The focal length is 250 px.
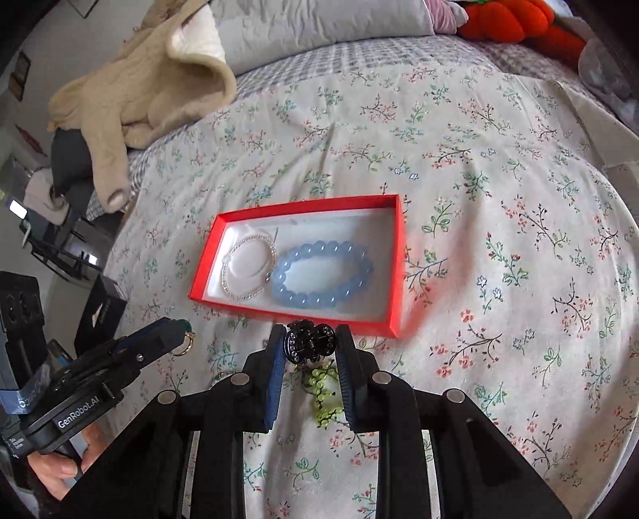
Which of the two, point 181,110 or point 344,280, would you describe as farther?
point 181,110

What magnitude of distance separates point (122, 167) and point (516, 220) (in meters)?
1.056

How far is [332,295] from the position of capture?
0.170m

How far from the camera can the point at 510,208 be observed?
6.87 inches

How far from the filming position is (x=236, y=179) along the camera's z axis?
1.172ft

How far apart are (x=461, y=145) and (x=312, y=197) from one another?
7.56 inches

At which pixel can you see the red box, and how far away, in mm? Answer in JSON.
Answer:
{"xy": [393, 272], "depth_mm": 141}

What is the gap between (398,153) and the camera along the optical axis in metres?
0.247

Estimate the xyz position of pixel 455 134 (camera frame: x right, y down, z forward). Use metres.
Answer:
(0.187, -0.179, 0.247)

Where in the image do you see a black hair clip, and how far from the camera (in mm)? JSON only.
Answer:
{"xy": [308, 342], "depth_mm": 118}

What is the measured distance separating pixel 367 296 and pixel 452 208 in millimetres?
128

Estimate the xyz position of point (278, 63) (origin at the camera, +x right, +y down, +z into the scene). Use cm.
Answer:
(-9.2, -56.8, 49.4)

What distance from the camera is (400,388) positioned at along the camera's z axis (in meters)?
0.071

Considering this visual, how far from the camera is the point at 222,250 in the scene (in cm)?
24.0

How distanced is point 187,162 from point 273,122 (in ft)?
0.817

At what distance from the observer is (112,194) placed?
24.14 inches

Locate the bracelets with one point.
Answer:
(322,274)

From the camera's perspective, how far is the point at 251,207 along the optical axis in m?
0.301

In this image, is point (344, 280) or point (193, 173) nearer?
point (344, 280)
